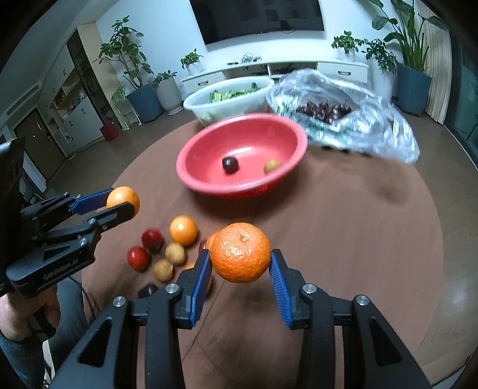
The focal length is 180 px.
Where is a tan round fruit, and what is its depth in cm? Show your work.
Position in the image: (175, 250)
Endpoints: (175, 242), (175, 265)
Size in pixels = 265 − 242 = 23 px
Real size ≈ 2.8 cm
Distance from the camera = focal length × real size / size in pixels = 180 × 2.8 / 23 = 21.9 cm
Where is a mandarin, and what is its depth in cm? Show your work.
Position in the image: (239, 250)
Endpoints: (210, 252), (270, 252)
Size in pixels = 270 − 210 = 60 px
Real size ≈ 3.7 cm
Distance from the camera = focal length × real size / size in pixels = 180 × 3.7 / 60 = 11.1 cm
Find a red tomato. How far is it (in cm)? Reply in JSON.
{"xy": [138, 257], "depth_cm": 20.7}
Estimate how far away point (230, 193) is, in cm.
19.9
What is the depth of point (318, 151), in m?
0.29
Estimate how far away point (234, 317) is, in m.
0.16
